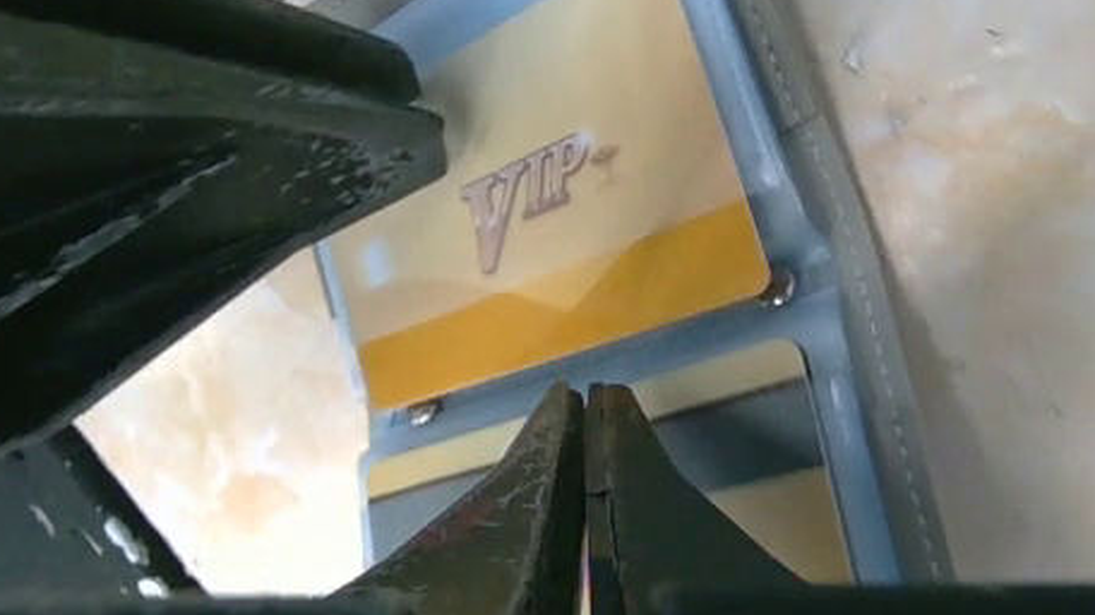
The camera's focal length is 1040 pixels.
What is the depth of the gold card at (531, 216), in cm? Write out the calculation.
Actual span: about 5.3 cm
Edges: (476, 41), (574, 350)
Span in the image = sqrt((574 - 476)^2 + (350 - 41)^2) = 324 px
Distance from the camera = focal length * actual span / span in the image = 1040 * 5.3 / 324 = 17.0 cm
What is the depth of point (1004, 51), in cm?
14.1
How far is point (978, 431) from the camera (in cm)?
14.7
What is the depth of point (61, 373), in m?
0.146
